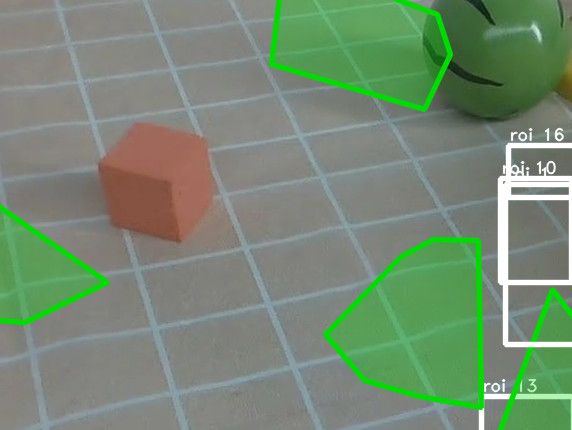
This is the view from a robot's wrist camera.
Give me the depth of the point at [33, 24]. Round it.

0.68m

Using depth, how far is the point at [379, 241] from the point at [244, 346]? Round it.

0.09m

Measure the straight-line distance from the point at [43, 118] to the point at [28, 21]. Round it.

0.10m

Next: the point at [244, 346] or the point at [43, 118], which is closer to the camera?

the point at [244, 346]

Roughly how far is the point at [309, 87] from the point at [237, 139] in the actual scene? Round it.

0.06m

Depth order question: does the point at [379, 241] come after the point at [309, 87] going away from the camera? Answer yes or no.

no

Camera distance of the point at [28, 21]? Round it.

0.68m

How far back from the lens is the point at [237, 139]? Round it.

0.59m

